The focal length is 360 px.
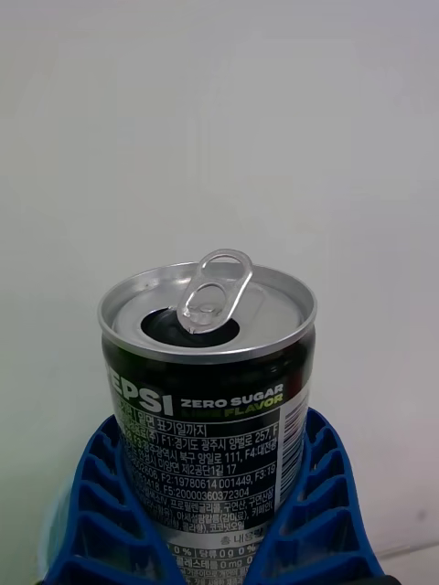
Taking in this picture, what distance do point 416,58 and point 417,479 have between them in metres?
0.414

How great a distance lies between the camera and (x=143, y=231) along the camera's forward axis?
0.764 ft

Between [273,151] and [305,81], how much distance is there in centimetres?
4.8

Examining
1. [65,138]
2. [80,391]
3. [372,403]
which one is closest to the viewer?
[65,138]

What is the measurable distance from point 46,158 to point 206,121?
0.321ft

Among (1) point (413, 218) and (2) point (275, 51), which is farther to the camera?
(1) point (413, 218)

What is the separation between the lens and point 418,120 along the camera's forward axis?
26.5 centimetres

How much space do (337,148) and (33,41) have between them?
196 millimetres

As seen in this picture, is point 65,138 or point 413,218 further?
point 413,218

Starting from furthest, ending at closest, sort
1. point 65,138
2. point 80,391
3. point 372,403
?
1. point 372,403
2. point 80,391
3. point 65,138

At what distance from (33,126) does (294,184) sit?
0.167 m

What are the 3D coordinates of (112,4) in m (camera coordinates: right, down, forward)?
(-0.057, -0.157, 0.192)

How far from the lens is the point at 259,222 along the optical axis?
0.254m

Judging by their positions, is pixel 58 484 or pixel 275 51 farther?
pixel 58 484

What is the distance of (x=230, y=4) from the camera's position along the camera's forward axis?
0.207 metres

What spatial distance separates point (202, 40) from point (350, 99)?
0.353ft

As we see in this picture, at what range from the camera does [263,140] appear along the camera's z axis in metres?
0.237

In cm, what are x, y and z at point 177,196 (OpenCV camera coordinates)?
(-2.6, -6.4, 23.3)

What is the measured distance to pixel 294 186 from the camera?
25.3 cm

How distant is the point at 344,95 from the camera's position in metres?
0.243

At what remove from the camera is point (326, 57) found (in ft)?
0.761

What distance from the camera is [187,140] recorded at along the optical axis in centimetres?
22.4

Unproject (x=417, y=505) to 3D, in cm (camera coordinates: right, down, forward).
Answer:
(23.5, 25.0, 42.0)
